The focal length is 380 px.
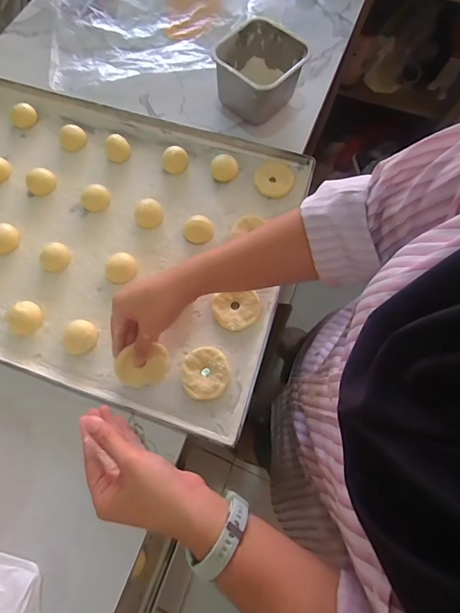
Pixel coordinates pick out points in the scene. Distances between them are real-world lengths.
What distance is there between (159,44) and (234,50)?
0.17 metres

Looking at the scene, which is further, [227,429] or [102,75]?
[102,75]

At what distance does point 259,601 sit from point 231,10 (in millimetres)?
827

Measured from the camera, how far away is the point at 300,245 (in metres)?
0.39

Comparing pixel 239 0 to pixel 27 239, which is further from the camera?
pixel 239 0

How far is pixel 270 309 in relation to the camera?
0.50m

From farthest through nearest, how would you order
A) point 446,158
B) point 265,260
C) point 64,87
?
point 64,87 → point 265,260 → point 446,158

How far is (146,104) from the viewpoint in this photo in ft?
1.93

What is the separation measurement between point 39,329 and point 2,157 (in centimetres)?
28.6

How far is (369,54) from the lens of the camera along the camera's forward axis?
981 mm

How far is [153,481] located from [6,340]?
0.29 meters

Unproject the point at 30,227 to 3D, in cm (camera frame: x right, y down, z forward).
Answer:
(-29.1, -11.9, 51.5)

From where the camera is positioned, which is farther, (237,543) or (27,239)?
(27,239)

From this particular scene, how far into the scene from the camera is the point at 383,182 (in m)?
0.34

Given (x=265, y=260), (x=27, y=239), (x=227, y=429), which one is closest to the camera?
(x=265, y=260)

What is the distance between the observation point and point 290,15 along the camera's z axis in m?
0.64

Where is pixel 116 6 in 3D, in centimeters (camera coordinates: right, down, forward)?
(-21.6, -56.6, 62.7)

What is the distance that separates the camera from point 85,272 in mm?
507

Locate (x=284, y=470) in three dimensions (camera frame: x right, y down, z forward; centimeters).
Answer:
(6.6, 21.0, 55.8)

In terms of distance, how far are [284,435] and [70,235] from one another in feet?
1.36

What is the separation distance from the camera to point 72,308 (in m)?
0.49

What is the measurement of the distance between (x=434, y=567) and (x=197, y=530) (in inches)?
7.09

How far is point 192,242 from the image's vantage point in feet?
1.69
